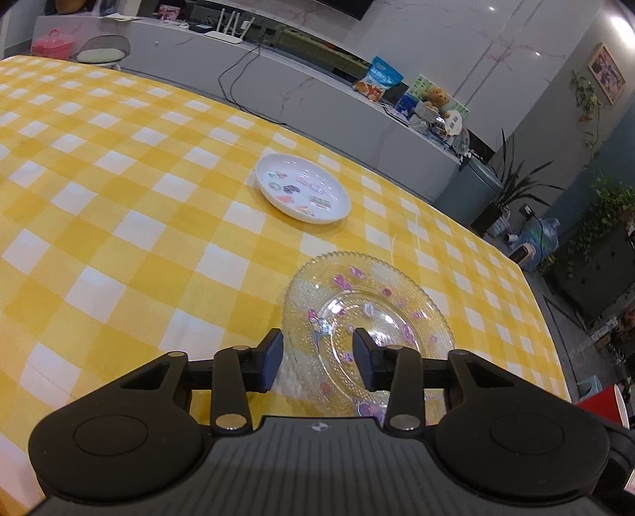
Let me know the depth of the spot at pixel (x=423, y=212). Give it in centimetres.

40.3 centimeters

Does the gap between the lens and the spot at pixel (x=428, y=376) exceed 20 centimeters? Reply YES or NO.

NO

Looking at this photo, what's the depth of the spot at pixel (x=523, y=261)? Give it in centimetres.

156.1 centimeters

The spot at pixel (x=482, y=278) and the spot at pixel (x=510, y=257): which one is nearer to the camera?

The spot at pixel (x=482, y=278)

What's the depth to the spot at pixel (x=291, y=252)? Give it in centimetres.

22.4 centimeters

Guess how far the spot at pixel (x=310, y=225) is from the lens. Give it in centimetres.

25.7 centimeters

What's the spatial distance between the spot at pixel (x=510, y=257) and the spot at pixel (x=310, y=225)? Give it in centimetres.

176.8 centimeters

